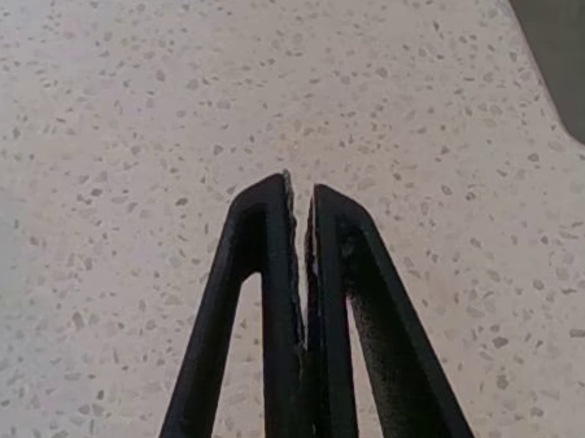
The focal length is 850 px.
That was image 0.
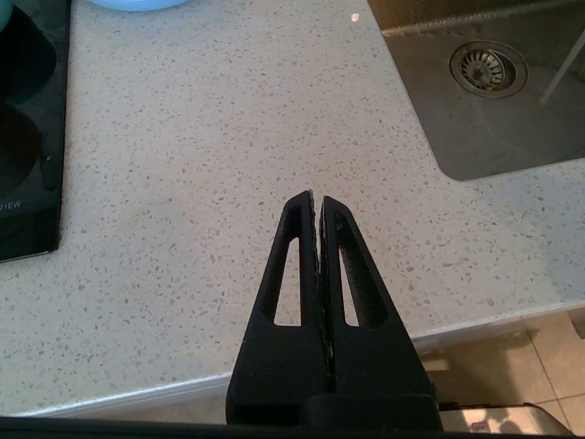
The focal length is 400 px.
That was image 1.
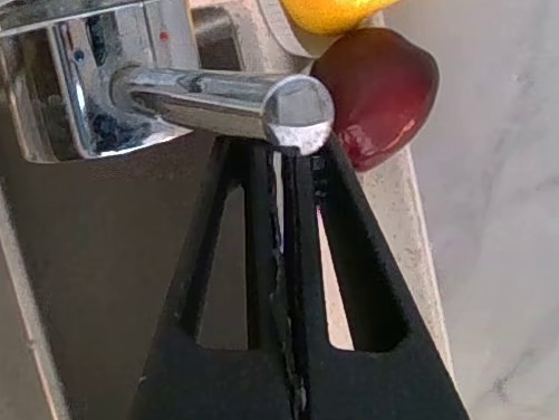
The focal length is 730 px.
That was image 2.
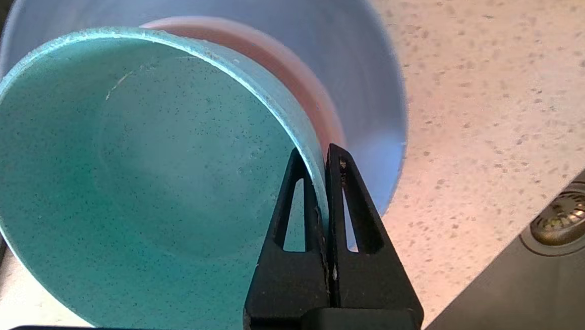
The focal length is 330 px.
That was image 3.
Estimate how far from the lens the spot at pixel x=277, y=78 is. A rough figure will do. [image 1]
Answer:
Somewhere near 0.34 m.
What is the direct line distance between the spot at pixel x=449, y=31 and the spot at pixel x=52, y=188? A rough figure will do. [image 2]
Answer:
Close to 0.30 m.
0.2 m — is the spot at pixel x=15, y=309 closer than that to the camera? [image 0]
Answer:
No
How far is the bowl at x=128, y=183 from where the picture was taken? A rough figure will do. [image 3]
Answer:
Depth: 0.18 m.
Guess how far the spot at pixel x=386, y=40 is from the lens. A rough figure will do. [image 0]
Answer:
It's about 0.32 m away.
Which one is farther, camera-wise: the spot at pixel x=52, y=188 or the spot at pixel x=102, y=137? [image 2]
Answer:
The spot at pixel x=52, y=188 is deeper.
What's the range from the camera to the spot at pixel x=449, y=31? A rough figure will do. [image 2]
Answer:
Looks like 0.51 m.
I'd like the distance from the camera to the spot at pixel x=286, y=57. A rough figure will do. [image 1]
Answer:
0.35 m or so.
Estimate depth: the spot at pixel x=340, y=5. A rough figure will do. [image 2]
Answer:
0.43 m from the camera.
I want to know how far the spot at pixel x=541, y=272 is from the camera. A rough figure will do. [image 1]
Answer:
Close to 0.27 m.
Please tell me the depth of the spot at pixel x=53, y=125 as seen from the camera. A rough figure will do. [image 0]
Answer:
I'd say 0.30 m.
